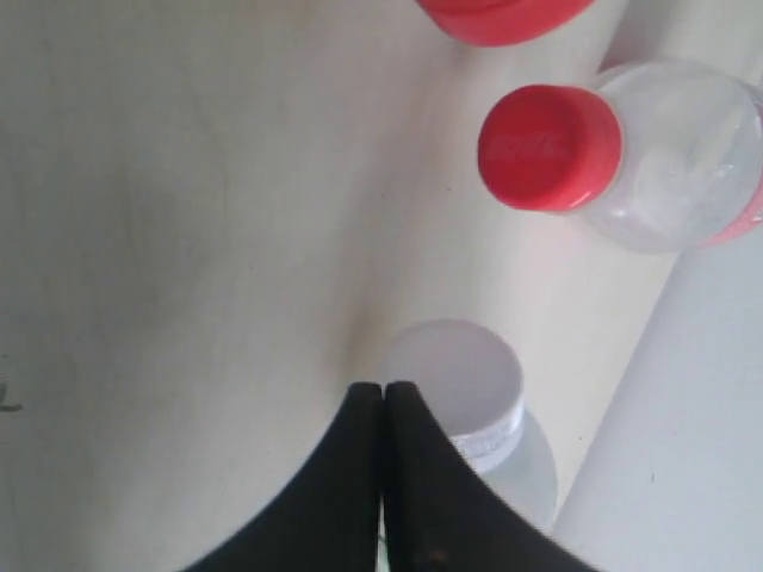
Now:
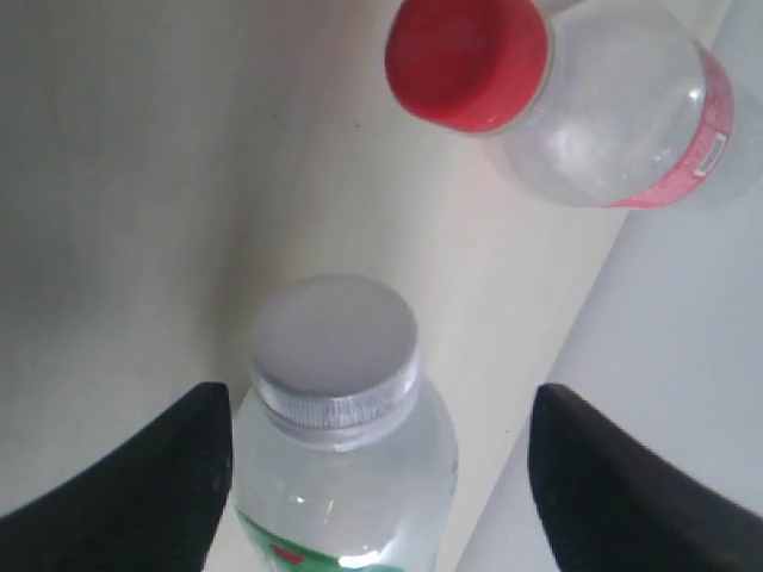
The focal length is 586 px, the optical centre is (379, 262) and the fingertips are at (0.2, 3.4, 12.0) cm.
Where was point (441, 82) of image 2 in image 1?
[530, 180]
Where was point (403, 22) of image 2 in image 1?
[491, 129]
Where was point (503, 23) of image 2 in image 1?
[584, 136]
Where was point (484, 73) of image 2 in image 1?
[568, 172]
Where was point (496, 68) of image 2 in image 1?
[579, 168]
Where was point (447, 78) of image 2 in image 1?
[536, 176]
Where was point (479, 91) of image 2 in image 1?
[565, 186]
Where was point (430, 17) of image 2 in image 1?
[517, 127]
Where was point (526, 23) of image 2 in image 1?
[604, 134]
